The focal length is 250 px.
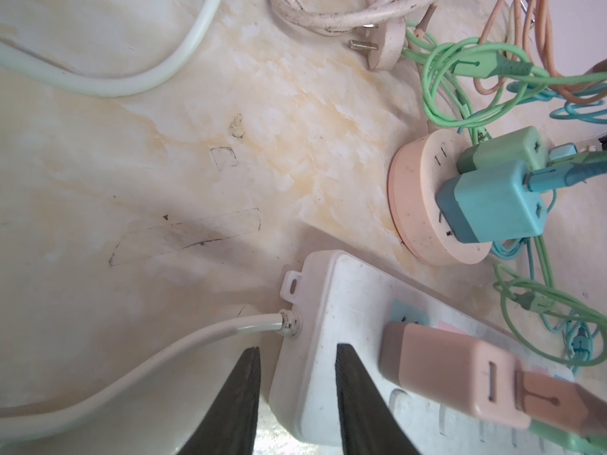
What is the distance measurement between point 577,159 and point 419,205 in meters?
0.094

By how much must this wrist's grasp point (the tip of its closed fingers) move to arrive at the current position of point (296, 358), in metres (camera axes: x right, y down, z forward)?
(0.000, 0.009, 0.022)

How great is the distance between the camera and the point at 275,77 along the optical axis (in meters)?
0.159

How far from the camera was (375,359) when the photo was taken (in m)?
0.132

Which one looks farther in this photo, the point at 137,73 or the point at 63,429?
the point at 137,73

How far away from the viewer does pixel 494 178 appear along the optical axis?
152 mm

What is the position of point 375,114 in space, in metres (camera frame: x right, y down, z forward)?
(0.058, -0.086, 0.205)

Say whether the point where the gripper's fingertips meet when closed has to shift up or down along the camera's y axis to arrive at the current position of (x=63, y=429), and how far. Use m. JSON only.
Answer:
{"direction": "down", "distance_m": 0.021}

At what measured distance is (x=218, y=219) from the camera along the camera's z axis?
12.9 cm

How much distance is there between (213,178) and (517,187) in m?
0.166

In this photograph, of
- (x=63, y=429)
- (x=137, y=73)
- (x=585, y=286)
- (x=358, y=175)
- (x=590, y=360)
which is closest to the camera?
(x=63, y=429)

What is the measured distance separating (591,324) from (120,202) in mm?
600

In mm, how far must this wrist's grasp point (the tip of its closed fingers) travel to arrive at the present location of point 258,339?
42

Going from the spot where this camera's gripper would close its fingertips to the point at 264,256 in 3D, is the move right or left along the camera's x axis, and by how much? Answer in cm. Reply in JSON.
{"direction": "left", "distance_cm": 1.8}

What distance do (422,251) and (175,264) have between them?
6.58 inches

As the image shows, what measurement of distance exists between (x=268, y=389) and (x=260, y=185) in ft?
0.328

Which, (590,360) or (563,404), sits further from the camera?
(590,360)

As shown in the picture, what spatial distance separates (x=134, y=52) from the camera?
0.385ft

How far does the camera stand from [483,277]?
0.839 ft

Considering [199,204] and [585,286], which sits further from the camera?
[585,286]

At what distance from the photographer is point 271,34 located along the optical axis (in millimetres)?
161

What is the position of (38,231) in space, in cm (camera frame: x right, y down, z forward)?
(-10.0, 0.1, 9.3)

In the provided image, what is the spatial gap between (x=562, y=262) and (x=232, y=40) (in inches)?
19.43

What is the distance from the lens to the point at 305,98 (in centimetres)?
16.9

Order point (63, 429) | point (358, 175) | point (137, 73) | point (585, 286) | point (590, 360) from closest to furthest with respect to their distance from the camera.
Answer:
point (63, 429) → point (137, 73) → point (358, 175) → point (590, 360) → point (585, 286)

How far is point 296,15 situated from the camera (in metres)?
0.146

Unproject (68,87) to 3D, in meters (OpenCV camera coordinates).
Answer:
(-0.097, -0.054, 0.100)
